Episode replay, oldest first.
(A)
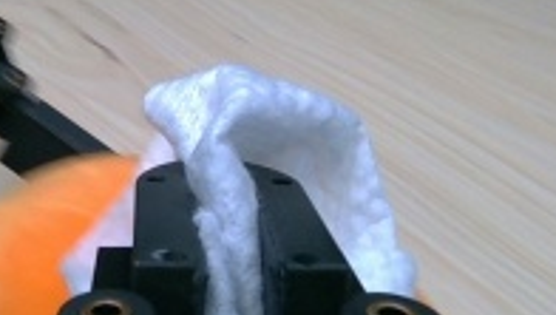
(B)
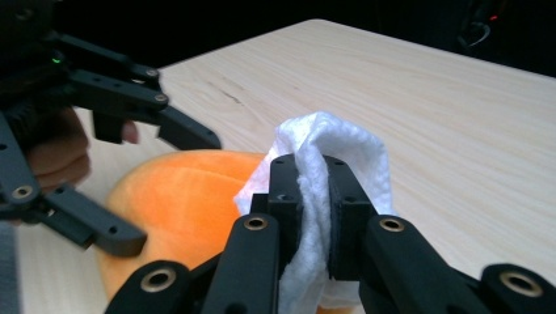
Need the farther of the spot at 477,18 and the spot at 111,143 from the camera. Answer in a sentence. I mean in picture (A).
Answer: The spot at 477,18 sits farther back.
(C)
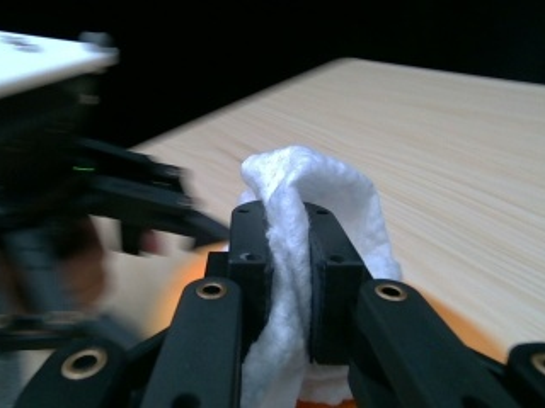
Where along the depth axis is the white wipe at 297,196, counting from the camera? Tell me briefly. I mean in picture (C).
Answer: Maybe 9.7 cm.
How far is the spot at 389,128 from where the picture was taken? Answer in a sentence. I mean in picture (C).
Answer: It's about 44.5 cm away.
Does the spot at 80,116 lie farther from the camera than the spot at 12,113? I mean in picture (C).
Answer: yes
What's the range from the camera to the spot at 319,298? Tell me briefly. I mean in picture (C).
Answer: About 7.7 cm from the camera.
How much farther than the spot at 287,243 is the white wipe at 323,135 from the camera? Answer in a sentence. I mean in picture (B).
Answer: That's about 3.0 cm.
